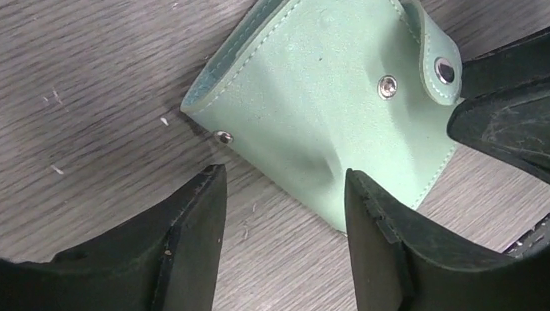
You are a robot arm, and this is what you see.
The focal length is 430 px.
Input: Give me the range from the camera to the point at (348, 294). Give it in millimeters. Format: JSON
Output: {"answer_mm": 210}
Input: Give me the range from the camera to the point at (343, 68). Give it in millimeters. Format: JSON
Output: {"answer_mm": 148}
Input: Give me the range from the camera to the point at (202, 209). Give it in millimeters. Format: JSON
Output: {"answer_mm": 112}
Input: Give me the range from the camera to the point at (453, 129). Give it in millimeters. Format: JSON
Output: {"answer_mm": 150}
Input: Give me the range from the camera to the point at (104, 267). Give it in millimeters. Format: JSON
Output: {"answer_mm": 65}
